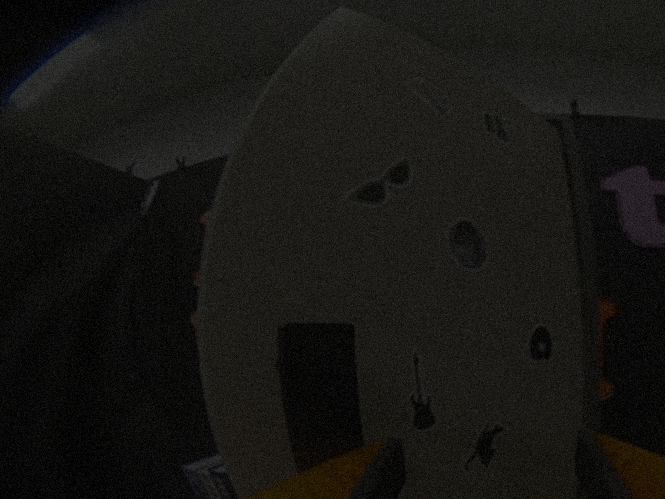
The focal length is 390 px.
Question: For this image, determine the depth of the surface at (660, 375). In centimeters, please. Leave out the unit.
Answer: 63

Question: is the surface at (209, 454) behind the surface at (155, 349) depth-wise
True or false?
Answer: false

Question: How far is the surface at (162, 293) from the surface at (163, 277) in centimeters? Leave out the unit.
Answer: 7

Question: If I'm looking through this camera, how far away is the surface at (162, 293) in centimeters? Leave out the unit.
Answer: 140

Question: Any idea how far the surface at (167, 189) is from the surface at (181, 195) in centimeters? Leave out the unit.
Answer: 12

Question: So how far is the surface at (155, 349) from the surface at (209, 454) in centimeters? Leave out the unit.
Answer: 47

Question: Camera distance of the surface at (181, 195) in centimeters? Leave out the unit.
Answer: 155

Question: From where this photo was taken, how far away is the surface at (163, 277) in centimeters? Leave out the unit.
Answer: 142

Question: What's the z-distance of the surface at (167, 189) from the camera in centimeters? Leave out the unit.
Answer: 160

